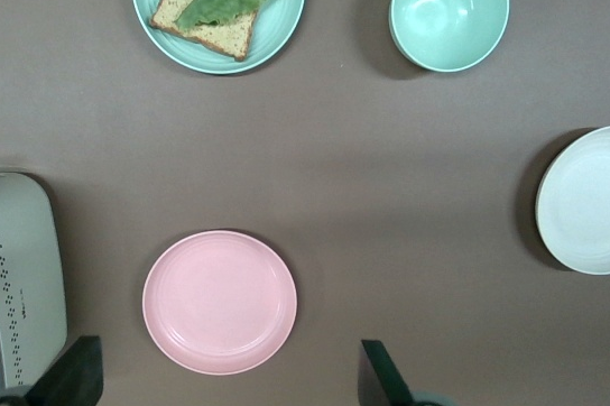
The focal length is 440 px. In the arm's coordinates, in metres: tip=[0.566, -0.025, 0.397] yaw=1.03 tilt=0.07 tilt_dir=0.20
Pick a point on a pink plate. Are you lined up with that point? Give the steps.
Pink plate: at (219, 292)
Where the gripper would land: (237, 205)
Gap right in the picture: about -0.027 m
Gap up in the picture: about -0.116 m
Picture right, in the arm's axes = (cos(yaw), sin(yaw)) = (cos(1.03), sin(1.03)) = (0.515, 0.857)
Picture up, in the arm's axes = (-sin(yaw), cos(yaw)) = (-0.857, 0.515)
Move = gap right * picture right + gap up * picture up = -0.027 * (0.515, 0.857) + (-0.116) * (-0.857, 0.515) = (0.086, -0.083) m
New position = tip + move = (0.566, -0.025) + (0.086, -0.083) = (0.652, -0.108) m
Distance to move = sqrt(0.086^2 + (-0.083)^2) = 0.120 m
Lined up (within 0.02 m)? 0.120 >= 0.02, so no
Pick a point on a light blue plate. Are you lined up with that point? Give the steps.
Light blue plate: at (279, 17)
Where the gripper would land: (237, 205)
Gap right in the picture: about 0.056 m
Gap up in the picture: about 0.226 m
Picture right, in the arm's axes = (cos(yaw), sin(yaw)) = (cos(1.03), sin(1.03)) = (0.515, 0.857)
Picture up, in the arm's axes = (-sin(yaw), cos(yaw)) = (-0.857, 0.515)
Move = gap right * picture right + gap up * picture up = 0.056 * (0.515, 0.857) + 0.226 * (-0.857, 0.515) = (-0.165, 0.164) m
New position = tip + move = (0.566, -0.025) + (-0.165, 0.164) = (0.401, 0.139) m
Distance to move = sqrt((-0.165)^2 + 0.164^2) = 0.233 m
Lined up (within 0.02 m)? 0.233 >= 0.02, so no
